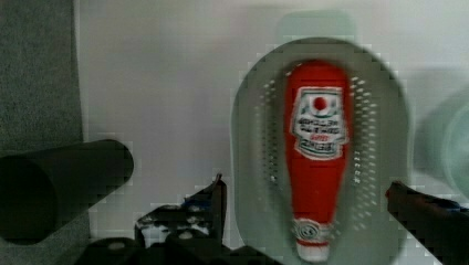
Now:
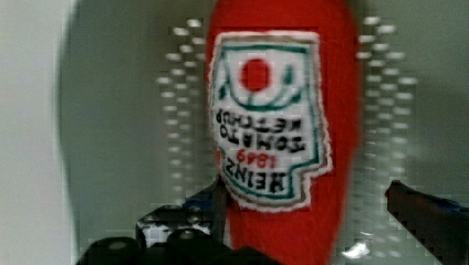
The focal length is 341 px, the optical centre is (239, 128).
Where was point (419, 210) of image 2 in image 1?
on the gripper
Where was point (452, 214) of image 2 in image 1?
on the gripper
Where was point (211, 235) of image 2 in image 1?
on the gripper
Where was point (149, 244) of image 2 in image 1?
on the gripper
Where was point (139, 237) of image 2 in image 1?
on the gripper
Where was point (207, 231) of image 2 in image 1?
on the gripper
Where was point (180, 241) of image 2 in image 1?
on the gripper
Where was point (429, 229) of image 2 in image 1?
on the gripper
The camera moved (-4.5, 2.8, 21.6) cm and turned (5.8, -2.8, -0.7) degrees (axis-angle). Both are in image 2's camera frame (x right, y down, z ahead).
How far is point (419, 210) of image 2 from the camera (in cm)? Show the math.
Same point in image 1: it moves with the camera, so can't triangulate
Estimated depth ≈ 14.0 cm
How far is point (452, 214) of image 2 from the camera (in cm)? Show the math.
Same point in image 1: it moves with the camera, so can't triangulate
Estimated depth ≈ 12.2 cm
